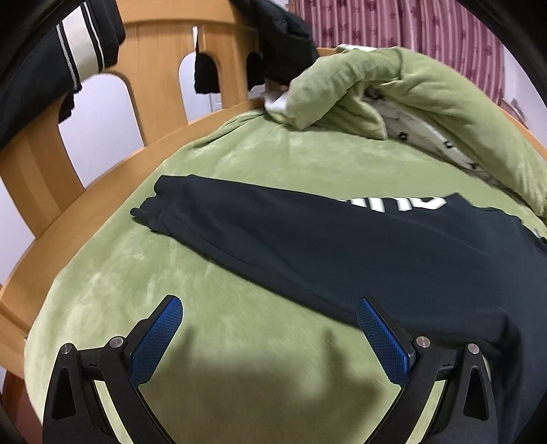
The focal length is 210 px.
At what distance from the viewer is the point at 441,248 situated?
16.6 centimetres

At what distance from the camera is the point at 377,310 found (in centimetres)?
8.9

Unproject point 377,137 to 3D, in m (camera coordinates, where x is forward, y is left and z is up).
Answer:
(0.419, -0.259, 0.242)

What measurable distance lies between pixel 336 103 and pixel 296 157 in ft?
0.760

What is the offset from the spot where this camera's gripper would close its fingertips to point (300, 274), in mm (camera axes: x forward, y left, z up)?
(47, -26, 3)

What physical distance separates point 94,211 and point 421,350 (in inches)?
15.17

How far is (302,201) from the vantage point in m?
0.232

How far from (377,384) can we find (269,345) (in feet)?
0.288

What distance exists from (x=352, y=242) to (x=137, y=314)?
0.689 feet

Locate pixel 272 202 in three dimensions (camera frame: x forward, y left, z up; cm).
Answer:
(23.5, -0.2, 4.0)

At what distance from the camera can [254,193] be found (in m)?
0.248

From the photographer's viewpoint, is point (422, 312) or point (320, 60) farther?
point (320, 60)

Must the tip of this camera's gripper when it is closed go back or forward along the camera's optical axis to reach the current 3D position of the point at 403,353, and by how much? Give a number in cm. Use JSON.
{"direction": "back", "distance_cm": 7.1}

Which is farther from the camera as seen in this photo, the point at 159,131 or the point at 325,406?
the point at 159,131

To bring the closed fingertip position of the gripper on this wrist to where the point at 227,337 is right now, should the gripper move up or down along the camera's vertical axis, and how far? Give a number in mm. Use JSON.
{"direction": "down", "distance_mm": 40}

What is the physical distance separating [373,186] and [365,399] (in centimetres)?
27.0

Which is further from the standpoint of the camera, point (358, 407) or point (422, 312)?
point (422, 312)

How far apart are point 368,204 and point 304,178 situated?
0.103 meters

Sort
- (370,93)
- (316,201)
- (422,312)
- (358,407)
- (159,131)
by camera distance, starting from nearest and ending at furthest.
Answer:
(358,407) < (422,312) < (316,201) < (159,131) < (370,93)

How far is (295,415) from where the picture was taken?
0.101 metres

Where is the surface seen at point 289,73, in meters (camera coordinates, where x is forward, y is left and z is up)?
(0.440, -0.051, 0.446)

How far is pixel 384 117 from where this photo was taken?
0.431m

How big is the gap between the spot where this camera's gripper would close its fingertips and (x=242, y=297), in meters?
0.046

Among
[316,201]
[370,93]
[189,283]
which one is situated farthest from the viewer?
[370,93]

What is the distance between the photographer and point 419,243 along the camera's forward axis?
17.5cm

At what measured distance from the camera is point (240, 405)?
0.352 feet

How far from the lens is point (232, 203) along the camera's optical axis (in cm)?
23.7
